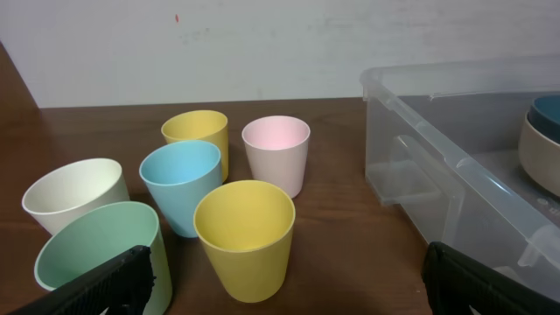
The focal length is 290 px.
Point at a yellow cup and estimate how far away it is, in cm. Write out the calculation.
Position in the image: (246, 211)
Edge pixels: (227, 184), (279, 288)
Apparent size = √((279 - 227)² + (288 - 184)²) = 116 px
Physical size ≈ 9.8 cm
Distance = focal length · physical size / apparent size = 290 · 9.8 / 116 = 24.5 cm
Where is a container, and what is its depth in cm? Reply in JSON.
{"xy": [464, 153], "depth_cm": 19.0}
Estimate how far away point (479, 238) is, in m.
0.19
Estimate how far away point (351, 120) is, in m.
0.51
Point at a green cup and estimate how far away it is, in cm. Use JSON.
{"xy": [119, 227], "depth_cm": 23.3}
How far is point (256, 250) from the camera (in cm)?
18.9
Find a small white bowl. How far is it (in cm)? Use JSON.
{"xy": [539, 149], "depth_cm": 29.8}
